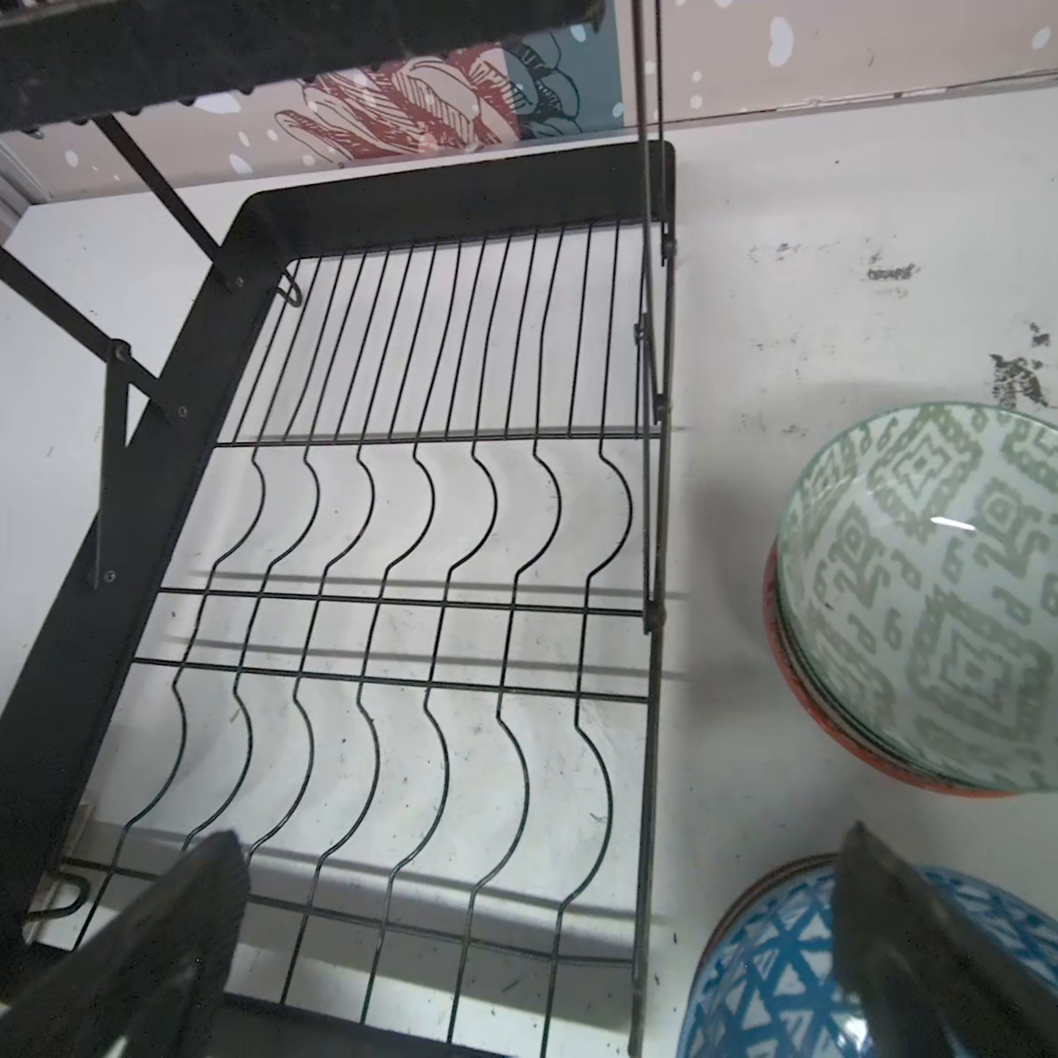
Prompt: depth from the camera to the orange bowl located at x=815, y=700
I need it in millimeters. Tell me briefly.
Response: 205 mm from the camera.

